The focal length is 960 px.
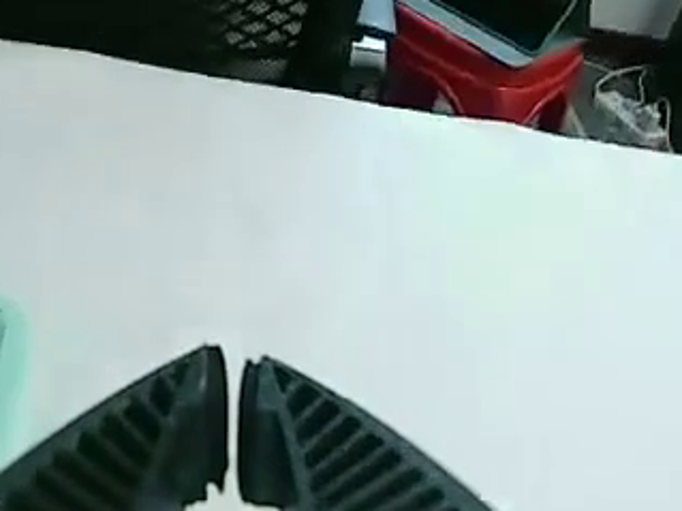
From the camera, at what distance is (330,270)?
417 mm

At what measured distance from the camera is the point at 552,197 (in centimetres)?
50.1

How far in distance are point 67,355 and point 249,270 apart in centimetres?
8.8

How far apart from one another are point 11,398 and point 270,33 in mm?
494

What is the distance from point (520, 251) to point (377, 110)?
0.12 m

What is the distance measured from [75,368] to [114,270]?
0.06 metres

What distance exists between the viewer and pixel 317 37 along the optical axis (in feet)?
2.49

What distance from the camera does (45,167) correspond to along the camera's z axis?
1.402 feet

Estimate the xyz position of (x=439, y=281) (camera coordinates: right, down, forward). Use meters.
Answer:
(0.043, 0.011, 0.429)

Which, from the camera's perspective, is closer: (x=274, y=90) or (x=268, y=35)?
(x=274, y=90)

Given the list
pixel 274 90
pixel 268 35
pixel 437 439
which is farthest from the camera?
pixel 268 35

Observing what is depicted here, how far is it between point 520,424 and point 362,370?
63mm

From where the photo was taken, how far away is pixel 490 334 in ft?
1.34

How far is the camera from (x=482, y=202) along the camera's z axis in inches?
19.09

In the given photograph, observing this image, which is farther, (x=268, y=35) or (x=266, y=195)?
(x=268, y=35)

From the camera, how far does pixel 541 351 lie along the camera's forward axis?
0.41m

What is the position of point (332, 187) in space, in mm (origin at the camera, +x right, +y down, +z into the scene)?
(-4, -33, 466)

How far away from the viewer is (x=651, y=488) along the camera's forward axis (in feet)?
1.19

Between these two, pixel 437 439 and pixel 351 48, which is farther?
pixel 351 48

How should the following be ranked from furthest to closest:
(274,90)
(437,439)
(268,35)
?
(268,35) > (274,90) > (437,439)

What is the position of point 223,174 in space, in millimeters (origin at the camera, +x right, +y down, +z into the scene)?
(-56, -39, 454)

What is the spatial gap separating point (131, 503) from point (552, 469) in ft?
0.93

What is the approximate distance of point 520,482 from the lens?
35.1 cm
